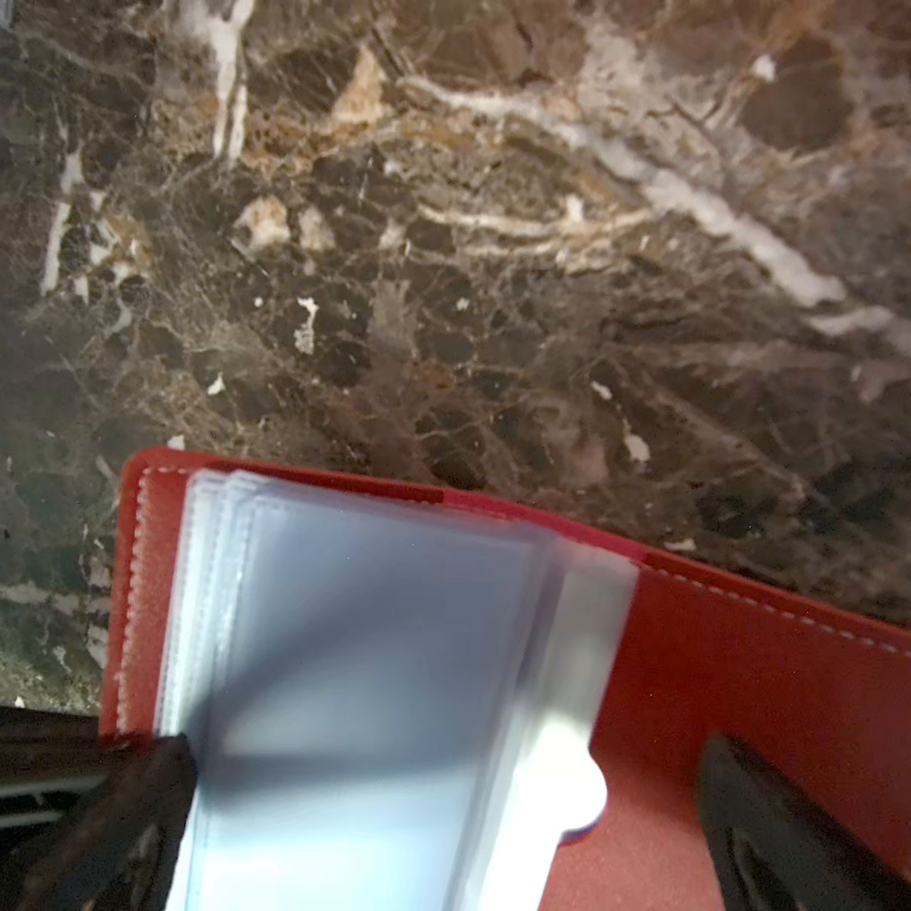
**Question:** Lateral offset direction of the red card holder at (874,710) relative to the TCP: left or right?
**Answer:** Right

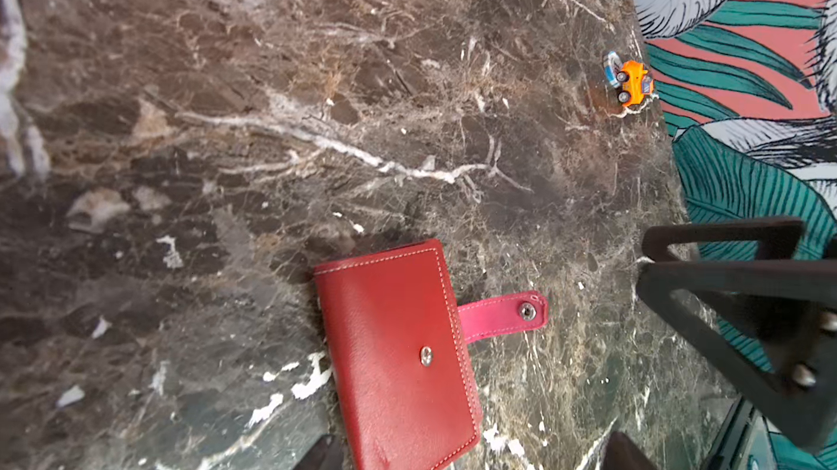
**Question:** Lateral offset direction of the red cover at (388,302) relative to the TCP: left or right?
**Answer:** Left

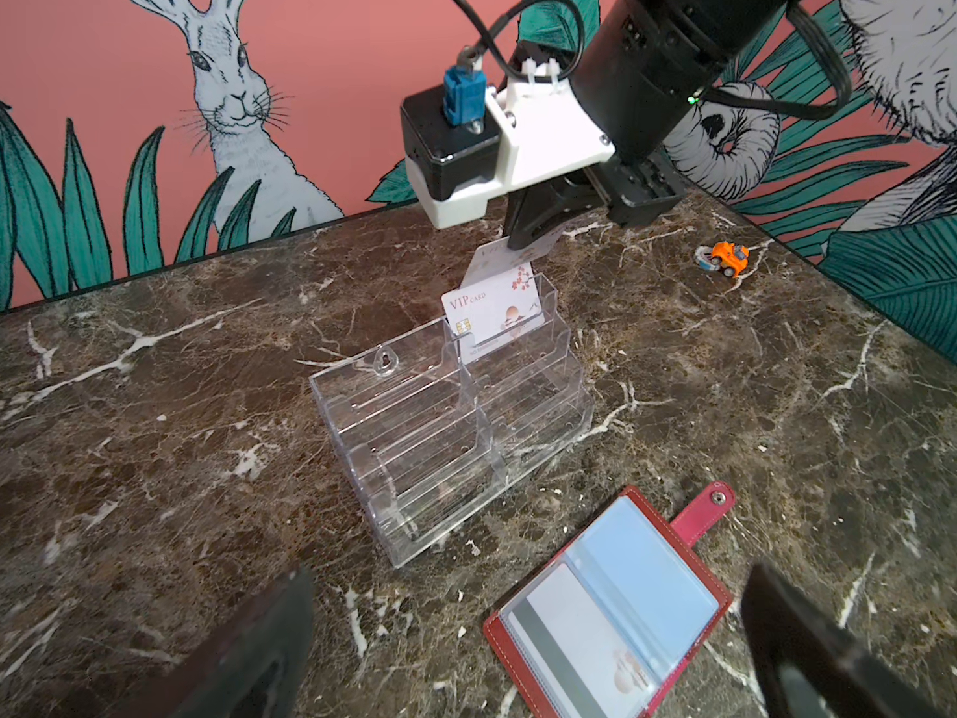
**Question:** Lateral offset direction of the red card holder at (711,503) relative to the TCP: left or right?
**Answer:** Right

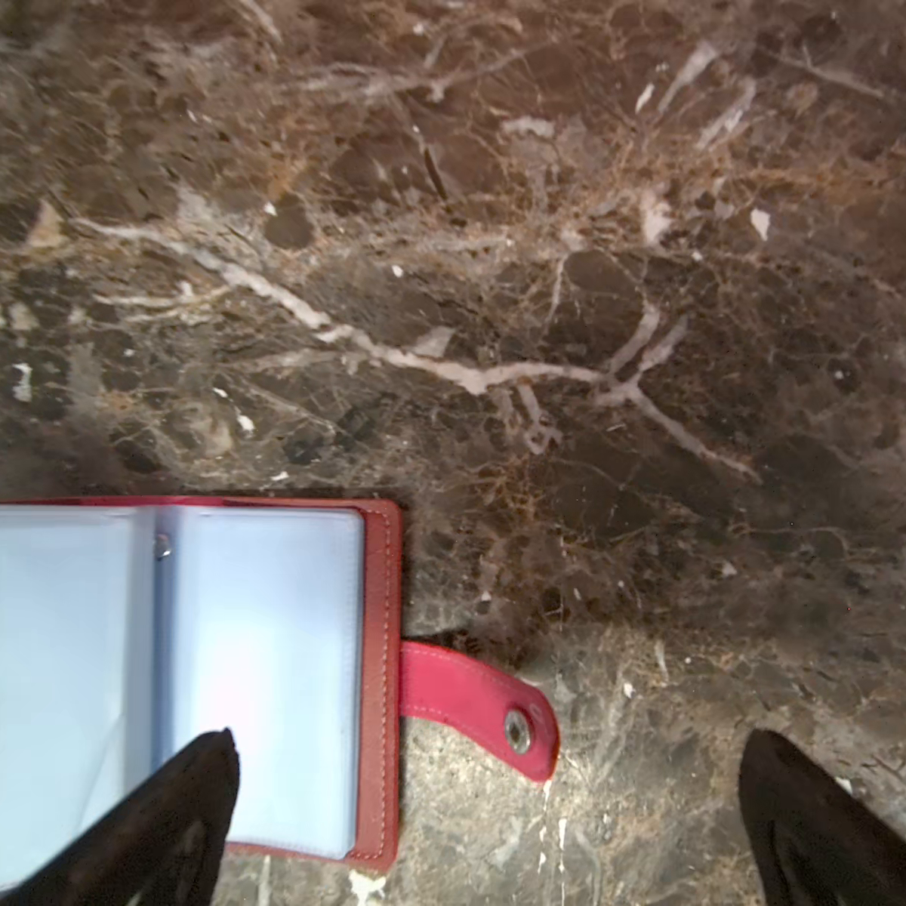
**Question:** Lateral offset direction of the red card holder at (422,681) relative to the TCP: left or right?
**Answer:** Left

